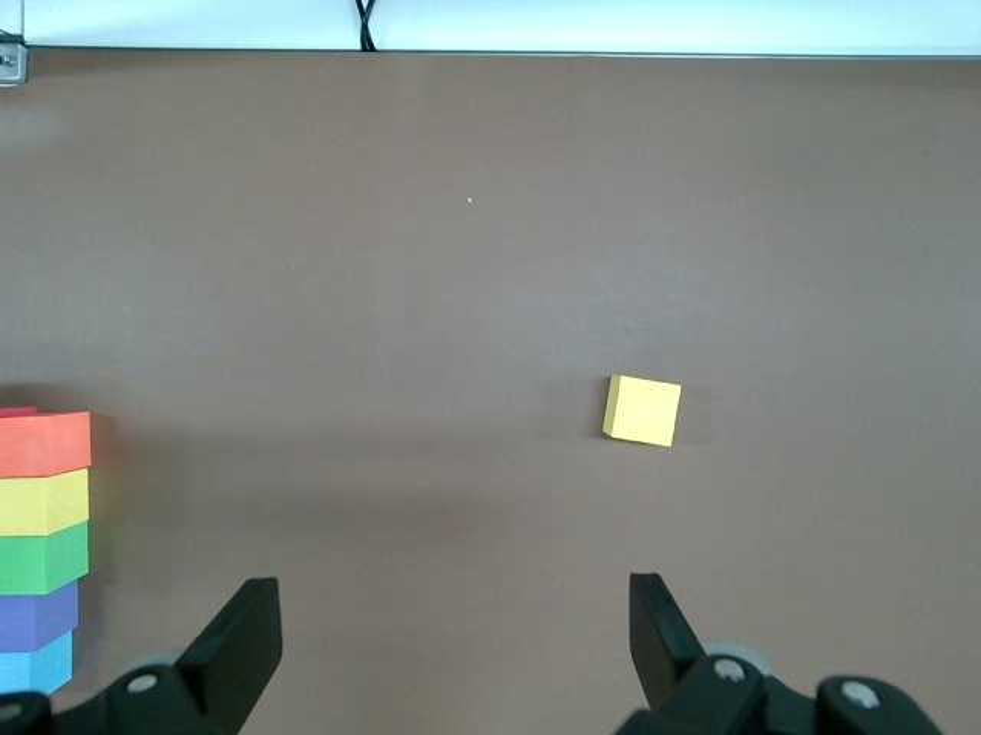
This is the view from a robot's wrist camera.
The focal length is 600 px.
A gripper closing on the lone yellow block at (643, 411) needs an opening of about sixty-nine millimetres.
The direct distance between the lone yellow block at (643, 411) and the coloured column at (45, 536) works out to six hundred twenty-three millimetres.
